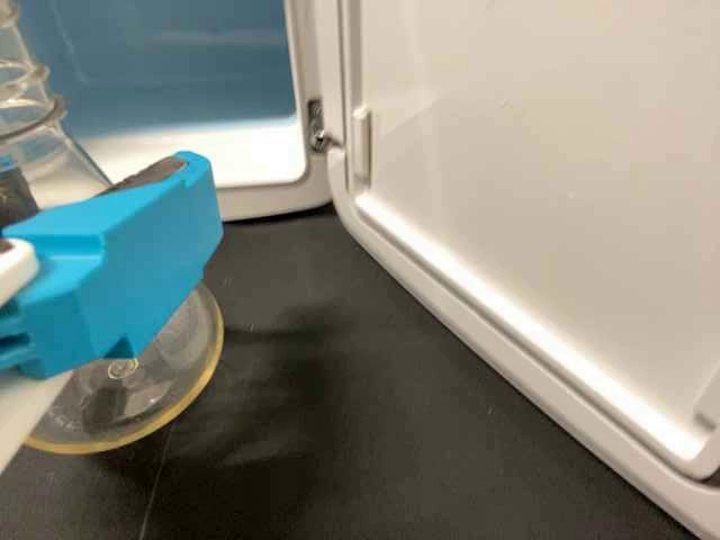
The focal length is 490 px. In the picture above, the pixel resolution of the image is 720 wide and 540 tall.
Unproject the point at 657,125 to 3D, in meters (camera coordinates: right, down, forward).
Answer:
(0.078, -0.038, 0.128)

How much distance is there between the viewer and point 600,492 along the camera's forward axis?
0.18 meters

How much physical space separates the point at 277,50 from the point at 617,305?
0.42 m

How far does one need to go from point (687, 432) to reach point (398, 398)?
0.348 feet

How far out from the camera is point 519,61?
0.16 meters

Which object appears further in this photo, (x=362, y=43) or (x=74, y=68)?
(x=74, y=68)

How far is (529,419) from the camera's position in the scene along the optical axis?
20.7 cm

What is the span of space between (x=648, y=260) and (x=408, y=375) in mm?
116

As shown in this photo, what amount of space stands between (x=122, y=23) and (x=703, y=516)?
52.7 centimetres

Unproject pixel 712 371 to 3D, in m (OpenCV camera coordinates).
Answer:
(0.099, 0.028, 0.138)

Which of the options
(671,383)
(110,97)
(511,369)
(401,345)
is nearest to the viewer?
(671,383)

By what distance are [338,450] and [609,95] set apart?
0.16 meters

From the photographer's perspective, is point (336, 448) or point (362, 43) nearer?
point (336, 448)

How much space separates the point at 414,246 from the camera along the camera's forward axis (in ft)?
0.80

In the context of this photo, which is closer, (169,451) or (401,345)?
(169,451)

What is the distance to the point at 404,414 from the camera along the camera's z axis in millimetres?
211

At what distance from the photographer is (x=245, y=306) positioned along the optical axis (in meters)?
0.27

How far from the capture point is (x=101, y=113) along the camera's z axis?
1.361 feet

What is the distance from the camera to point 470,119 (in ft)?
0.61

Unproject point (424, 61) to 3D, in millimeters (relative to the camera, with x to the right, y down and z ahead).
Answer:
(28, -84, 198)

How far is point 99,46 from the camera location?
17.83 inches

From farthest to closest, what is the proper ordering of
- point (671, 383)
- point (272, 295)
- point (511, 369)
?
point (272, 295)
point (511, 369)
point (671, 383)

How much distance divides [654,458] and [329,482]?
113 millimetres
